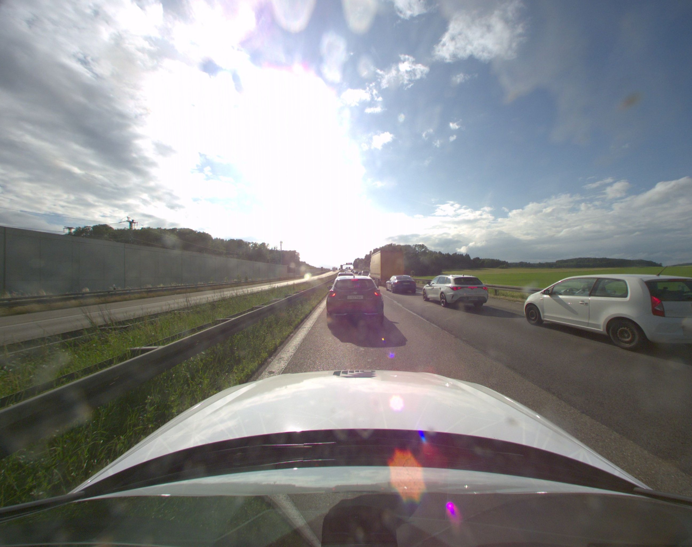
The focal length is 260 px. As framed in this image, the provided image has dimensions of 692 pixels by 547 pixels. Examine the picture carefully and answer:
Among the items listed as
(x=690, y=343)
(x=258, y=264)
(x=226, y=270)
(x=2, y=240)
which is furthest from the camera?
(x=258, y=264)

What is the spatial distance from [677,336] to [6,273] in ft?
112

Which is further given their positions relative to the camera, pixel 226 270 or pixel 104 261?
pixel 226 270

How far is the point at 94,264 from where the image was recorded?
25596 mm

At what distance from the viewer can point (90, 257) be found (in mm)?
25254

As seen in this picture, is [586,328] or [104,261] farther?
[104,261]

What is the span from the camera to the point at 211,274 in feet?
156

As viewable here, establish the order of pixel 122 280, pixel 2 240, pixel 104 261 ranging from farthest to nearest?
pixel 122 280 > pixel 104 261 > pixel 2 240

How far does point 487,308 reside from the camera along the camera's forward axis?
10885 millimetres

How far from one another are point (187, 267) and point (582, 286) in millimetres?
46146

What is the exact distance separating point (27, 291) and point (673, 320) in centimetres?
3449

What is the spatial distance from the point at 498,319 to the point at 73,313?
796 inches

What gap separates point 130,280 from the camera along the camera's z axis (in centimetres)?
2979

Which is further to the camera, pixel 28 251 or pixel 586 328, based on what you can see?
pixel 28 251

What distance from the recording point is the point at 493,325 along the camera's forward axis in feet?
23.9

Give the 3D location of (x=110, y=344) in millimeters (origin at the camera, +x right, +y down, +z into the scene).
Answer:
(-3775, 1124, 4068)

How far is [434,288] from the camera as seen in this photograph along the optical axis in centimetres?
1274

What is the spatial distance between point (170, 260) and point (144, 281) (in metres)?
5.44

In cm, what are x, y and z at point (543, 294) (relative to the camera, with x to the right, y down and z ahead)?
(534, 63, 719)

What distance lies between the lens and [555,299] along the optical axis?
6.68 m

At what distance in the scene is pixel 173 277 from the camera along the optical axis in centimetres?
3705

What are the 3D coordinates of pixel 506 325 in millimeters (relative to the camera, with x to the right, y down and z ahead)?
(4333, 1478, 7197)

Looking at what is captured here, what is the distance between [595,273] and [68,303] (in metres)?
27.1
